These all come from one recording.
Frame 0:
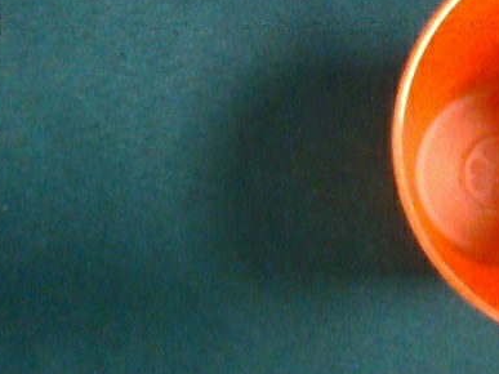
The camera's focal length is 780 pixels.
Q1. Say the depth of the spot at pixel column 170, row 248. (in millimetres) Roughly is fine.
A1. It's about 232 millimetres away.

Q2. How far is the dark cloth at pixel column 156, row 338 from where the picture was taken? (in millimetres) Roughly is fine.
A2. Depth: 231 millimetres.

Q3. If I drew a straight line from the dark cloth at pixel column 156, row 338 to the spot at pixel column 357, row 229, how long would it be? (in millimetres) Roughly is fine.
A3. About 67 millimetres, straight-line.

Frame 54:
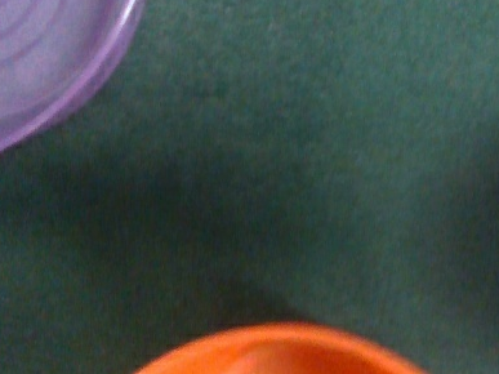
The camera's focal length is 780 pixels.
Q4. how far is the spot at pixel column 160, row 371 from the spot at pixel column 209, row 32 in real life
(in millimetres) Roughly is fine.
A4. Looks like 110 millimetres.

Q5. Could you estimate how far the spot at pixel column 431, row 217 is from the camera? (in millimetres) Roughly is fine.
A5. Roughly 202 millimetres from the viewpoint.

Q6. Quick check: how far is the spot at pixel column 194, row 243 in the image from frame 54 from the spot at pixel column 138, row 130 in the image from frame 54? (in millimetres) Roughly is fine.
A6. That's roughly 33 millimetres.

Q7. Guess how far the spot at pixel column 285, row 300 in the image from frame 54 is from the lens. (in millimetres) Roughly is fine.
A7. Its depth is about 204 millimetres.

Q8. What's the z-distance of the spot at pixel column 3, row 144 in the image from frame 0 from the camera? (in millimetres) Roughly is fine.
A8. 238 millimetres from the camera.

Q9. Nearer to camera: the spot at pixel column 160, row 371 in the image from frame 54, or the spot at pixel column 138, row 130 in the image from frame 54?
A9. The spot at pixel column 160, row 371 in the image from frame 54, it seems.

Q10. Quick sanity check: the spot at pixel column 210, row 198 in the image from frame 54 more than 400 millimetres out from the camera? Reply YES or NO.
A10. NO

